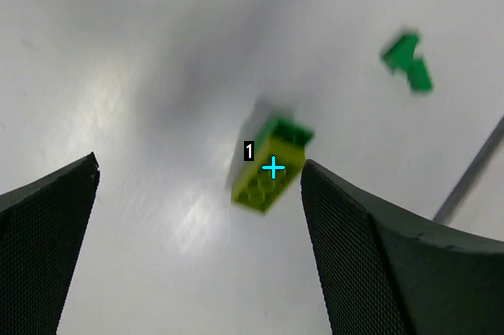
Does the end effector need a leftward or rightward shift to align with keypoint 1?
Right
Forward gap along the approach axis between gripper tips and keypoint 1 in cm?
Around 6.7 cm
